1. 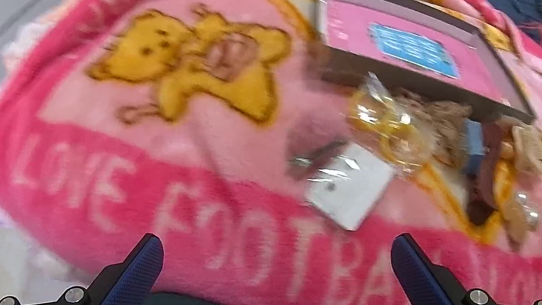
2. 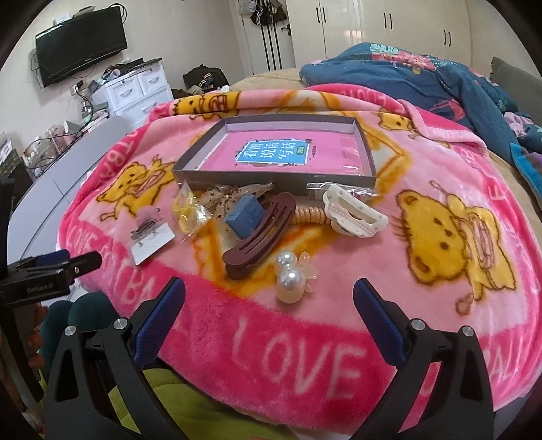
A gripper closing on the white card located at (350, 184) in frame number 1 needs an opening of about 0.05 m.
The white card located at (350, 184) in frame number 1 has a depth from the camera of 0.19 m.
